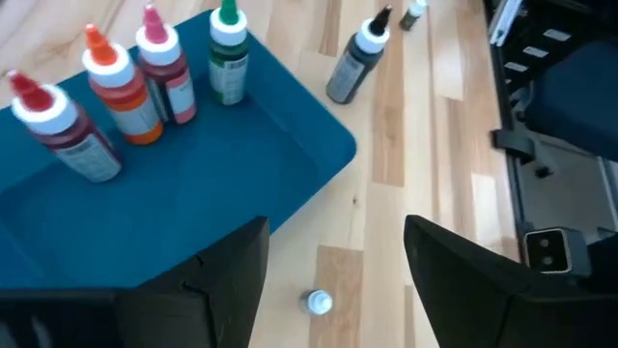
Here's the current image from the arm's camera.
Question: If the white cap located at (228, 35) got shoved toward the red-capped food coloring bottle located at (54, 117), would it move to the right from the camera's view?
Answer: No

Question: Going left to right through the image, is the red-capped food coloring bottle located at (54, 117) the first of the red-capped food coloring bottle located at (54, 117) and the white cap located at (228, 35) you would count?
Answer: Yes

